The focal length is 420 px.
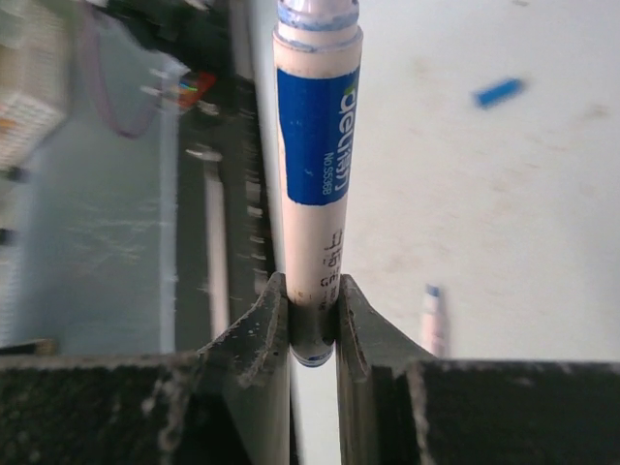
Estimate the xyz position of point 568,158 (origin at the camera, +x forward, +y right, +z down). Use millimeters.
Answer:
(277, 174, -50)

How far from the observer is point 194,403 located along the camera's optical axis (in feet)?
0.125

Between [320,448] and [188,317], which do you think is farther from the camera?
[188,317]

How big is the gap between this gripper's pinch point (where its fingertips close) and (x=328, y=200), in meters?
0.065

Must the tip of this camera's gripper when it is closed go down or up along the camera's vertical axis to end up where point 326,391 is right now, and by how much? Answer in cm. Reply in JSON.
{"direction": "down", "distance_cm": 10.6}

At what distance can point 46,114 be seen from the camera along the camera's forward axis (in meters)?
0.708

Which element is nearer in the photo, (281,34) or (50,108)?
(281,34)

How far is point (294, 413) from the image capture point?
0.334 metres

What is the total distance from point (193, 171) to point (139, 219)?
100 millimetres

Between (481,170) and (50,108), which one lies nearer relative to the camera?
(481,170)

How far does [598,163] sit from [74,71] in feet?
2.750

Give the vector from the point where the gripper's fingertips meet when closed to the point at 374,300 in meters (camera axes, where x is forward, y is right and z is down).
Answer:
(0.175, 0.049, 0.035)

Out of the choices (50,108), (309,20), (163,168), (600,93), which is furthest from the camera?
(50,108)

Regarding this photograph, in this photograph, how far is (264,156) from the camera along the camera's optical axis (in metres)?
0.438

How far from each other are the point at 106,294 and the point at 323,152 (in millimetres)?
508

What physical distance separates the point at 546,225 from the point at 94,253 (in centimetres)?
52.4

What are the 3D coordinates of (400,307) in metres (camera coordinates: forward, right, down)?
(0.311, 0.068, 0.056)

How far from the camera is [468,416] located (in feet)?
0.103

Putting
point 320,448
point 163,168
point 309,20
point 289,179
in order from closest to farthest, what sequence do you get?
1. point 309,20
2. point 289,179
3. point 320,448
4. point 163,168

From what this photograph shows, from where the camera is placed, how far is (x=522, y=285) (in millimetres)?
270

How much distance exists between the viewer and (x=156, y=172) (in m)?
0.528

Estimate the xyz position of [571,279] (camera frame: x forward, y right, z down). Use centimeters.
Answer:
(25.6, 16.3, 2.9)

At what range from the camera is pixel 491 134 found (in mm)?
311

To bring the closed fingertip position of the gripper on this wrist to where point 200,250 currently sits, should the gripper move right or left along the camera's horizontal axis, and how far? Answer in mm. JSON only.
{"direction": "left", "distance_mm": 117}

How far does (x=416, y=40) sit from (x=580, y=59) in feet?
0.451

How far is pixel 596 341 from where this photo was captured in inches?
9.46

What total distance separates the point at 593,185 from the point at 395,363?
0.260 meters
